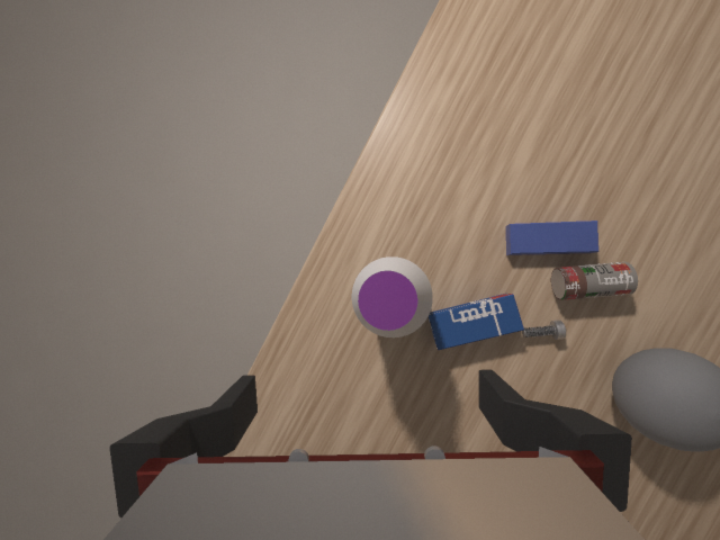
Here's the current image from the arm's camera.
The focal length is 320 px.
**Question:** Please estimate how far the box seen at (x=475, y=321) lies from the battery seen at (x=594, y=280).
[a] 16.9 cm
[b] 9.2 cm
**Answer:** [b]

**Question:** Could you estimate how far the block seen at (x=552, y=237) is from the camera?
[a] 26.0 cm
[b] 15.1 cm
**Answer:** [a]

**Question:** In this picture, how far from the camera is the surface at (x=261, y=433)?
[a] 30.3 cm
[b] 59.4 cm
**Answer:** [a]

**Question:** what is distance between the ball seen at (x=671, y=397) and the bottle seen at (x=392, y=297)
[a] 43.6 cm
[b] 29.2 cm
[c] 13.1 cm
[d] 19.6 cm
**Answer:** [d]

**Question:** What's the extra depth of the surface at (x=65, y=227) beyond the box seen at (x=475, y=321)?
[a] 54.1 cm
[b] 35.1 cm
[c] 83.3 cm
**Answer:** [c]

